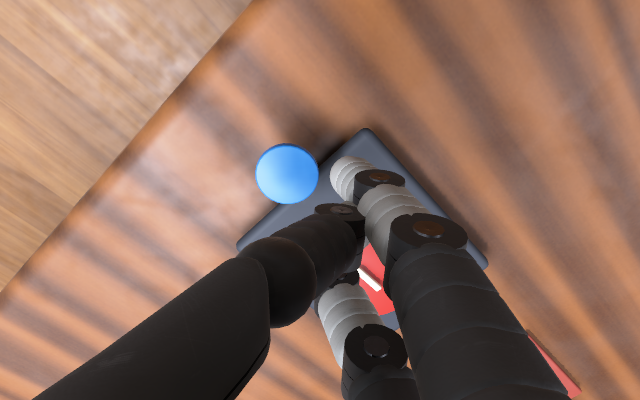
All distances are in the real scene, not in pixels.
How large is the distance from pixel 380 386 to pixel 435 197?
0.16m

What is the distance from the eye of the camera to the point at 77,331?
259 millimetres

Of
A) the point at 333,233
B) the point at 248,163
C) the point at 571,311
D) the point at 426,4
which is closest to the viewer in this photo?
the point at 333,233

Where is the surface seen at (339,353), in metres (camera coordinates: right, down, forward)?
(0.006, 0.045, 0.103)

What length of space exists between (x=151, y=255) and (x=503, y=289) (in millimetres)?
250

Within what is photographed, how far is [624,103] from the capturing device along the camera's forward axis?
0.675 feet

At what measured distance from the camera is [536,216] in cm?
23.6

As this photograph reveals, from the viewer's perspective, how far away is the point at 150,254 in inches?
9.21

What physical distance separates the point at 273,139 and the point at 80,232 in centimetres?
13.8

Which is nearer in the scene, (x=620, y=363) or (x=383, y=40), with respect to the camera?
(x=383, y=40)

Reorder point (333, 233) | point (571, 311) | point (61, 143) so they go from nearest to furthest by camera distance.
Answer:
point (333, 233) < point (571, 311) < point (61, 143)

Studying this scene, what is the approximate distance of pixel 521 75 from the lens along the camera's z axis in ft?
0.64

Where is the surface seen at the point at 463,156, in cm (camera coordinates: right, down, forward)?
(8.7, -2.6, 21.5)

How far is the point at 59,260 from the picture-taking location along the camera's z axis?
0.763 ft

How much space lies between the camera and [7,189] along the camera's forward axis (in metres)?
0.98

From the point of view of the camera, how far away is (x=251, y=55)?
0.18 m

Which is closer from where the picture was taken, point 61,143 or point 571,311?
point 571,311

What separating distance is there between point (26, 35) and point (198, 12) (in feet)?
1.32

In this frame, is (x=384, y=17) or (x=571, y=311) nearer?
(x=384, y=17)

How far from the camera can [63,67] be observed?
2.812ft

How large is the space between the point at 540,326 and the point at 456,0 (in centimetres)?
24.8

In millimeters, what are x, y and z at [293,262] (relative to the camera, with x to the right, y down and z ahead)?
(-5, 13, 71)

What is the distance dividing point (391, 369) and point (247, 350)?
4.9 centimetres
